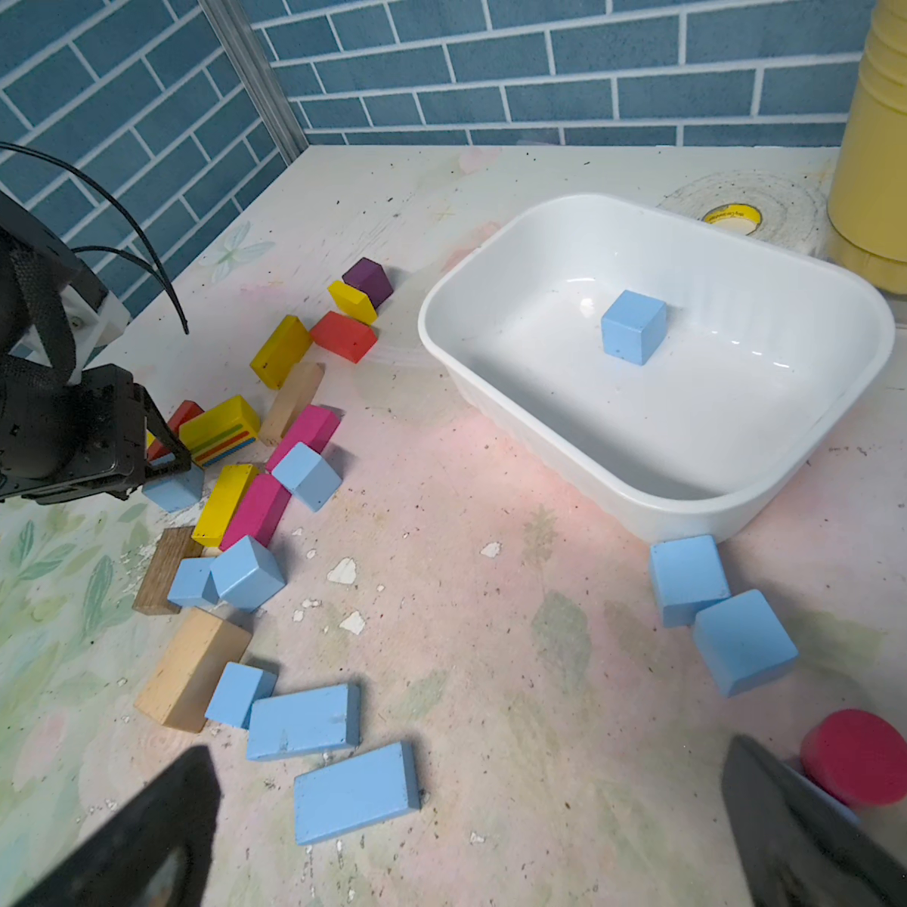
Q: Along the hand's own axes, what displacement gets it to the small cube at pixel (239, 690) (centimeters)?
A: It's 13 cm to the left, 15 cm down and 15 cm forward.
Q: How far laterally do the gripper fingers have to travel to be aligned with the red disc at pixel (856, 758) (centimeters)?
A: Estimate: 15 cm to the right.
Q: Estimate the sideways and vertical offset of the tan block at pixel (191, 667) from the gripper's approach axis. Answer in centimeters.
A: In gripper coordinates, pointing the fingers straight at the tan block at pixel (191, 667) calls for a shift of 16 cm to the left and 15 cm down.
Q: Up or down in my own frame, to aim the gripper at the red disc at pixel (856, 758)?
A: In the gripper's frame, the vertical direction toward the red disc at pixel (856, 758) is down.
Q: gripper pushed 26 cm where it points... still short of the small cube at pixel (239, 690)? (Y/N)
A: N
